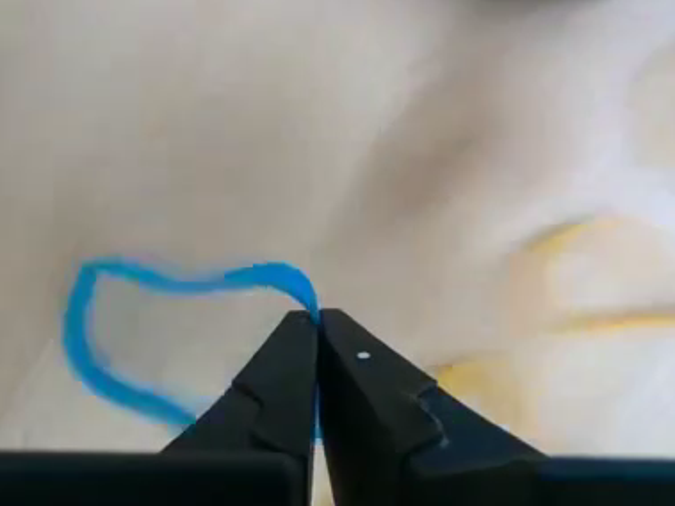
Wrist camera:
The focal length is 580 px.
Along the viewing direction, how far away is the spot at (89, 252) (cm)? about 13.0 cm
Along the viewing direction, how far away is the spot at (65, 367) (cm)? about 13.4 cm
Along the viewing direction, how far away is the spot at (16, 73) (cm)? about 11.6 cm
Along the viewing direction, how far away is the spot at (20, 273) (cm)? about 12.6 cm
Along the viewing direction, how far away is the spot at (86, 45) (cm)? about 11.9 cm
Along the viewing direction, how far away is the spot at (394, 430) (cm)? about 6.5 cm
